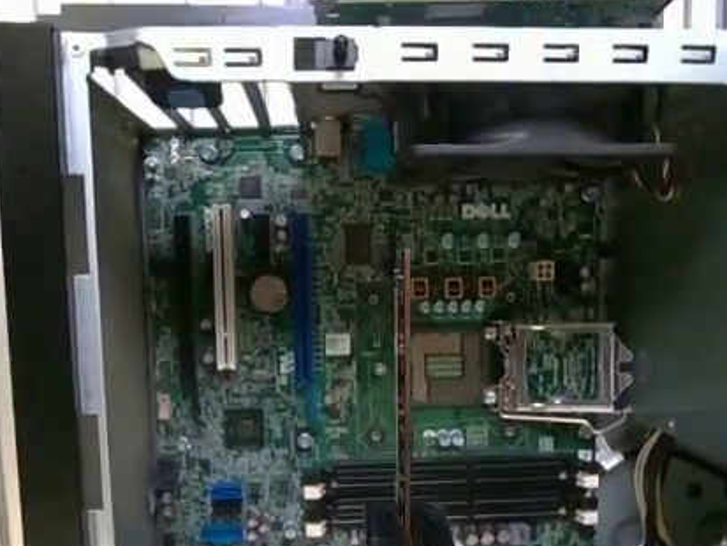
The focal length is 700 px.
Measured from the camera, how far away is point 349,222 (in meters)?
0.377

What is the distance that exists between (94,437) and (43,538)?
0.036 meters

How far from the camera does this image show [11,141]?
21.1 centimetres

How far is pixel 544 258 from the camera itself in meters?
0.384

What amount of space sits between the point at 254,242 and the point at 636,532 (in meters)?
0.279

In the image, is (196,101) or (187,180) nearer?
(196,101)

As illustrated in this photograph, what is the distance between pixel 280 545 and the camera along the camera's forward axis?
37.6 centimetres

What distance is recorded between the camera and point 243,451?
0.375m

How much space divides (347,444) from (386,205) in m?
0.132

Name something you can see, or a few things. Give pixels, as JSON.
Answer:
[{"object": "ram", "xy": [402, 367]}]

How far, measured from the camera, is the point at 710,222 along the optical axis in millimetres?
292

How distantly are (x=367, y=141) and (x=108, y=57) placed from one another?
14.6 centimetres

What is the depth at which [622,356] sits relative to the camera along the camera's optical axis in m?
0.359

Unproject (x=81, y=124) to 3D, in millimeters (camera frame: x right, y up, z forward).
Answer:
(-87, 46, 218)

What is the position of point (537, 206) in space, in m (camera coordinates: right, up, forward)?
(0.094, 0.035, 0.383)

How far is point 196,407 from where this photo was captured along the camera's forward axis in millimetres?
365

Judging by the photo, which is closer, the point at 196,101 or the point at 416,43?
the point at 416,43

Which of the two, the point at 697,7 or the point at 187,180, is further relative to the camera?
the point at 697,7
